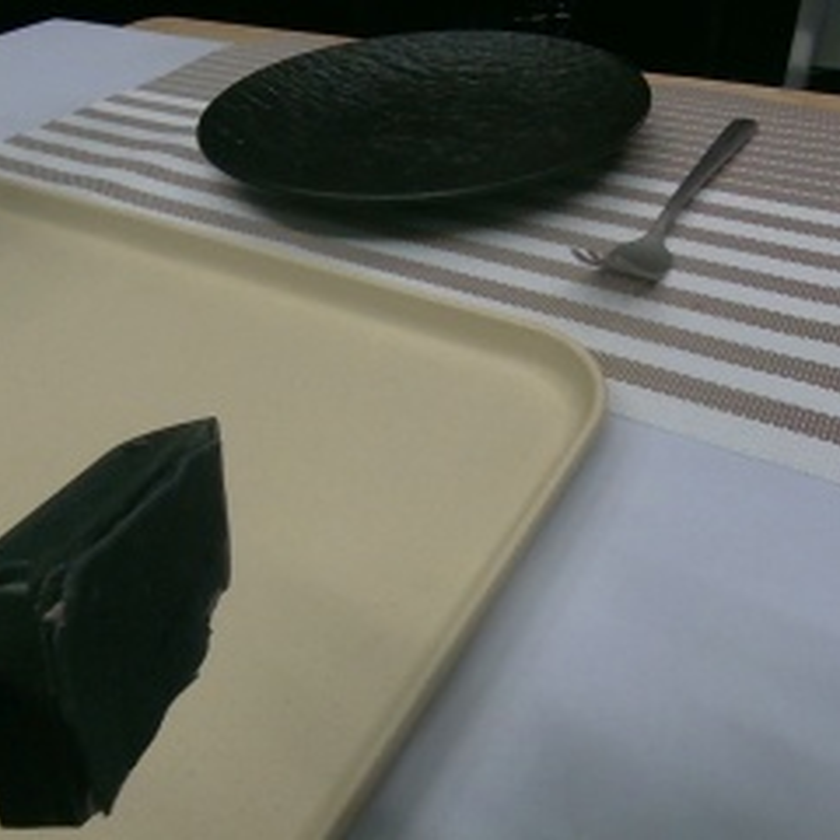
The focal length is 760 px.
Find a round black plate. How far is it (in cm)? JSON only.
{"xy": [428, 113], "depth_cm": 37.8}
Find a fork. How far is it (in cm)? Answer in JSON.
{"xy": [638, 257], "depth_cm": 27.6}
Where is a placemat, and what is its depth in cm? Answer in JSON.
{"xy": [754, 351], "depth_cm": 23.8}
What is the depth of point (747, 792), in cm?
14.0
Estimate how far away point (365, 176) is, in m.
0.327
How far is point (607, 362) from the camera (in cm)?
23.8
